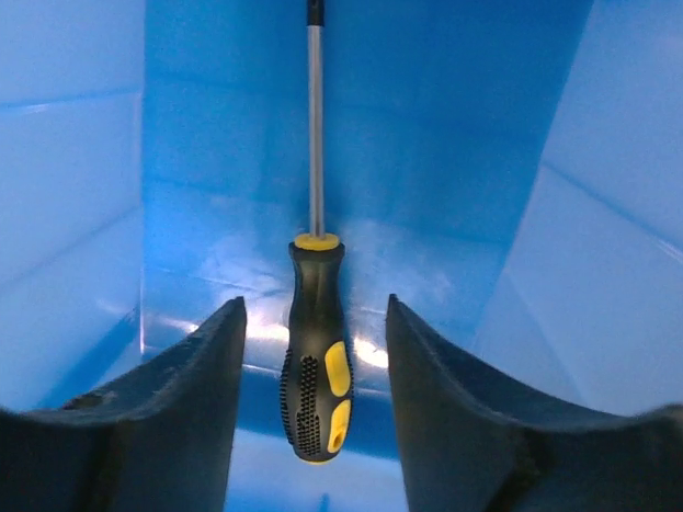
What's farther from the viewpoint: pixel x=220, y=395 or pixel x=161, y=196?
pixel x=161, y=196
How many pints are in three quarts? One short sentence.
There are six pints in three quarts.
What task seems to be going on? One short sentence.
The gripper seems to be reaching into a blue bin to pick up a screwdriver.
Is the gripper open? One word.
Yes
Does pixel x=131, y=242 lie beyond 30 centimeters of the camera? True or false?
false
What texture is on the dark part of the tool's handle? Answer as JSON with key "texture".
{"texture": "small raised bumps"}
